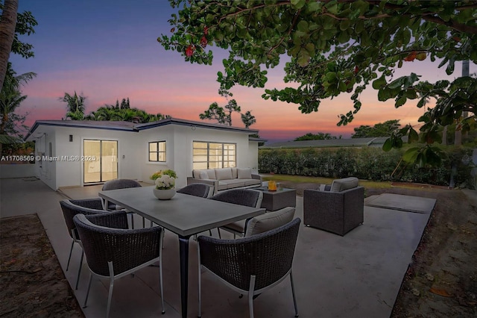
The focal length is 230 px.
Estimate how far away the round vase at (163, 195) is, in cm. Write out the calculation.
Opposite edges: (153, 193), (175, 193)
Actual size: about 29.4 cm
Apparent size = 175 - 153 = 22 px
Distance from the camera = focal length * actual size / apparent size = 230 * 29.4 / 22 = 307.4 cm
